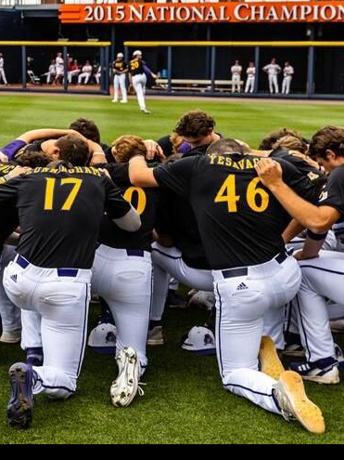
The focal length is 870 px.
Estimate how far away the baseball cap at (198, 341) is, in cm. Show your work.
Endpoints: (181, 345), (215, 345)
True size ≈ 24.5 cm
Size in the image = 215 − 181 = 34 px
Distance = focal length × true size ÷ size in the image = 870 × 24.5 ÷ 34 = 626.9 cm
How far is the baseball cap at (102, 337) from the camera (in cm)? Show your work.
Endpoints: (102, 322), (102, 352)
True size ≈ 21.8 cm
Size in the image = 352 − 322 = 30 px
Distance = focal length × true size ÷ size in the image = 870 × 21.8 ÷ 30 = 632.2 cm
